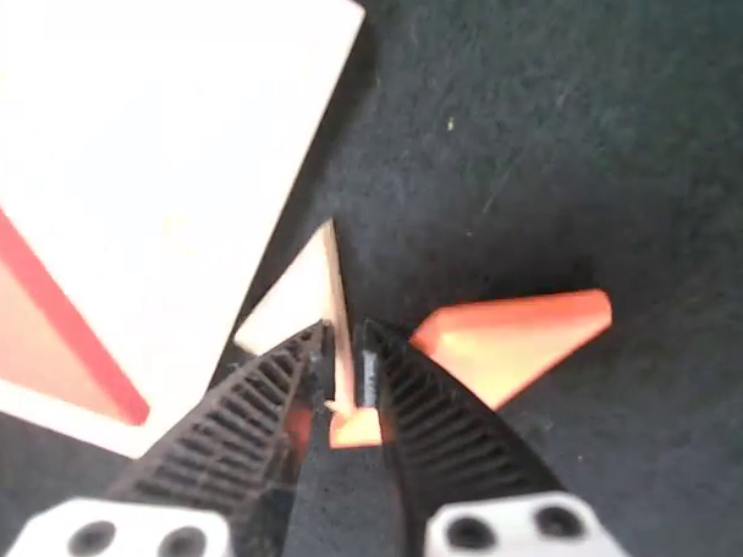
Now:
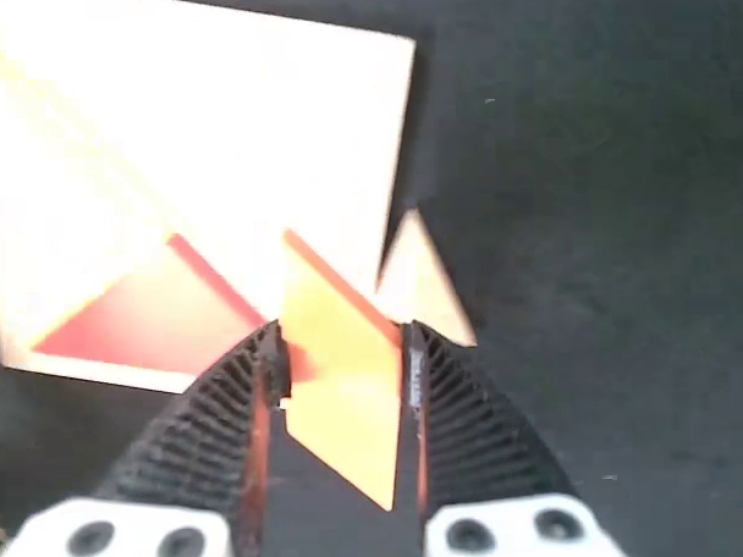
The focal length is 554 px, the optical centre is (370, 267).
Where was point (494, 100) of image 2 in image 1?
[448, 153]
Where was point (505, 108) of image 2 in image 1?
[459, 167]
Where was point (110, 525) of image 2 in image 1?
on the gripper
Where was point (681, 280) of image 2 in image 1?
[602, 418]
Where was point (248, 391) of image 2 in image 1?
on the gripper
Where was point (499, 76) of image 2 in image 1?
[463, 125]
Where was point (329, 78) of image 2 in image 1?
[233, 56]
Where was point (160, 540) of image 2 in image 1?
on the gripper
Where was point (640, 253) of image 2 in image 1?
[567, 379]
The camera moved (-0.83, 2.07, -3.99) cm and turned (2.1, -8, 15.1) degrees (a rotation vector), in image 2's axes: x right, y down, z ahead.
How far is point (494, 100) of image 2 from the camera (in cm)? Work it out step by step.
Match in image 1: (448, 153)
Lens distortion: small
With the camera's turn undone = (448, 153) rotated by (-2.1, 8, -15.1) degrees = (496, 144)
Disparity in y = 144 − 100 = 44 px
Pixels from centre = 144 − 267 = -123 px
Depth = (focal length × move down − pixels from centre × move ahead) / disparity = (554 × 2.07 − (-123) × (-3.99)) / 44 = (1146.78 − 490.77) / 44 = 656.01 / 44 = 14.9 cm
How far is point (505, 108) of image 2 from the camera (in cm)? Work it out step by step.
Match in image 1: (459, 167)
Lens distortion: small
With the camera's turn undone = (459, 167) rotated by (-2.1, 8, -15.1) degrees = (511, 155)
Disparity in y = 155 − 108 = 47 px
Pixels from centre = 155 − 267 = -112 px
Depth = (focal length × move down − pixels from centre × move ahead) / disparity = (554 × 2.07 − (-112) × (-3.99)) / 47 = (1146.78 − 446.88) / 47 = 699.9 / 47 = 14.9 cm
